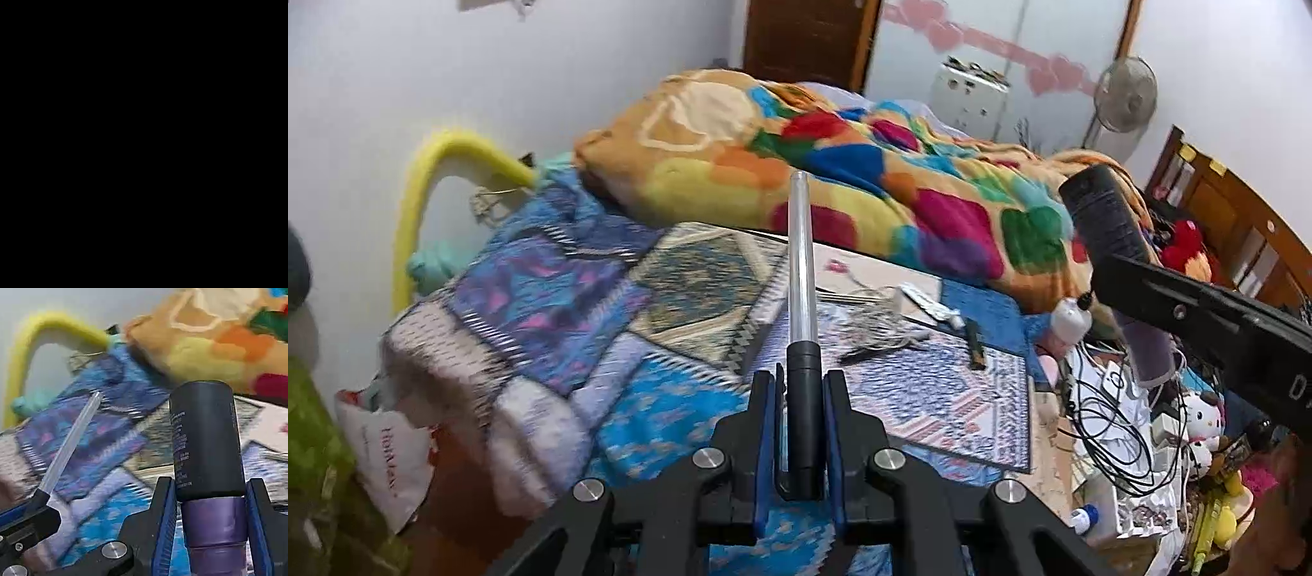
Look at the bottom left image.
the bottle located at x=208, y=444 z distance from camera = 110mm
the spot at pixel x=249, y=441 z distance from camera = 505mm
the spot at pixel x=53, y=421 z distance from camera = 660mm
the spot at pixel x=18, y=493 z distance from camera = 531mm
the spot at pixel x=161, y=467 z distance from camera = 529mm
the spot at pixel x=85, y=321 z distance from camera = 1429mm
